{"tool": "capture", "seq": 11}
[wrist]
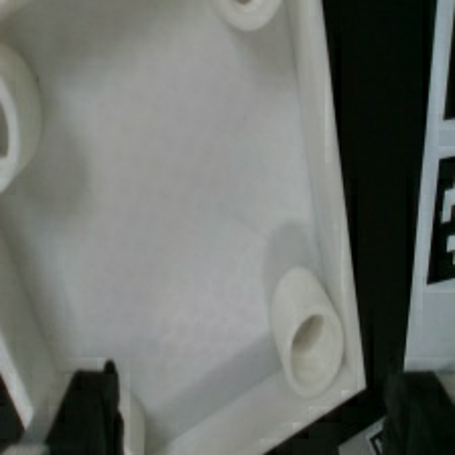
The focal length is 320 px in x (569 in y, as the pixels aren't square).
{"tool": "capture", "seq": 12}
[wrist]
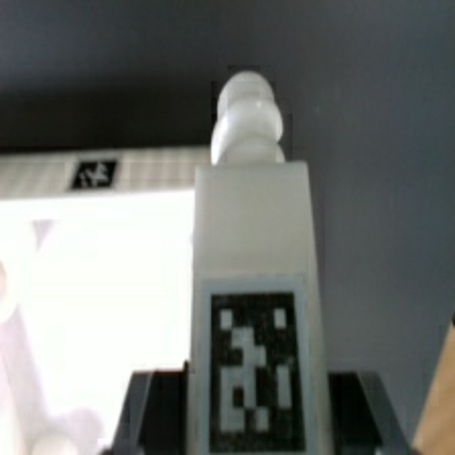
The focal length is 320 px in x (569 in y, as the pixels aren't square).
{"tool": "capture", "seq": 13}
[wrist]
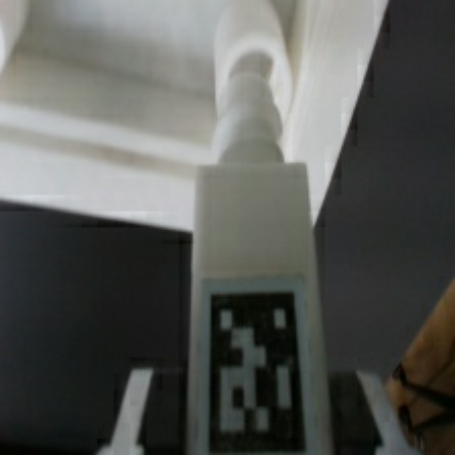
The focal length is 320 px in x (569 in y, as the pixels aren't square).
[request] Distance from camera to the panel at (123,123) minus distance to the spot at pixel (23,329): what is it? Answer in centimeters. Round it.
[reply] about -9 cm
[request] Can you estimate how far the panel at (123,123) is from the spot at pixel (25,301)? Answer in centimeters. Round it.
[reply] about 13 cm
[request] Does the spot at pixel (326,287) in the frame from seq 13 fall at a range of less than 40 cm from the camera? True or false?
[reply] true
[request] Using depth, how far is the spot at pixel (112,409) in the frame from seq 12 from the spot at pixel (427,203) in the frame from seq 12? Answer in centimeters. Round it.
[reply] about 24 cm
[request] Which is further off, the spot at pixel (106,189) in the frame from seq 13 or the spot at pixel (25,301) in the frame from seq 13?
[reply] the spot at pixel (25,301) in the frame from seq 13
